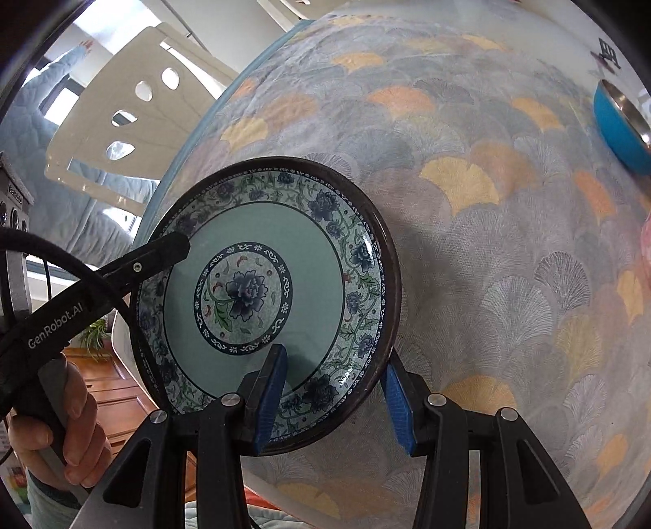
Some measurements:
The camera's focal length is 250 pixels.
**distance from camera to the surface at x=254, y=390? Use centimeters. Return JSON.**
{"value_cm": 8.3}

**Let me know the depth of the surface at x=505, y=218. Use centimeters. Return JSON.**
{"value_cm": 12.9}

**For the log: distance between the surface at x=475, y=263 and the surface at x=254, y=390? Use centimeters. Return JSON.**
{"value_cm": 13.6}

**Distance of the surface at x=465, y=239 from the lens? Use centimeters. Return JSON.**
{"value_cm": 13.5}

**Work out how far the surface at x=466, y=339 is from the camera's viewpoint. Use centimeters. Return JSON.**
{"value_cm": 12.7}

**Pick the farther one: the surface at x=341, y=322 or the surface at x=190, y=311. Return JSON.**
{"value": "surface at x=190, y=311"}

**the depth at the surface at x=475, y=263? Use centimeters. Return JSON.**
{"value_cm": 13.2}

